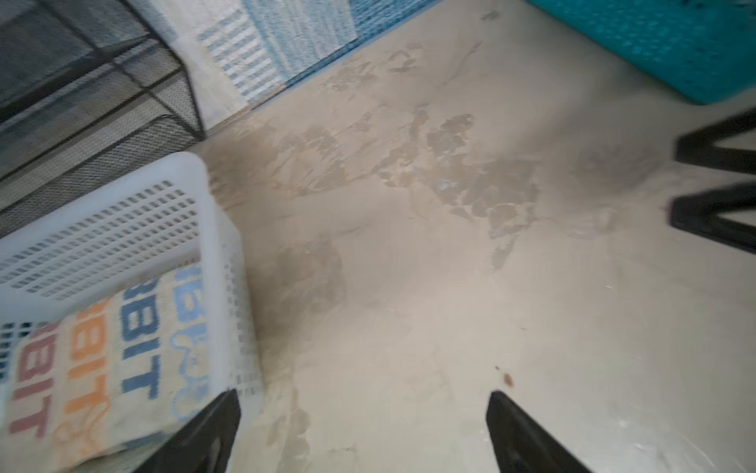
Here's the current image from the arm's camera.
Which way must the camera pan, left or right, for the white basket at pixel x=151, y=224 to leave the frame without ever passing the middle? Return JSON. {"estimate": "right"}
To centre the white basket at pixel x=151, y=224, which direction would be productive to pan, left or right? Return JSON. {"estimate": "left"}
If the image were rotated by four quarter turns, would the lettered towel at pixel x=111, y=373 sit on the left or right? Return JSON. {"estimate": "left"}
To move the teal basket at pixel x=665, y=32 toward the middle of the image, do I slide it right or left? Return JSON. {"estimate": "left"}
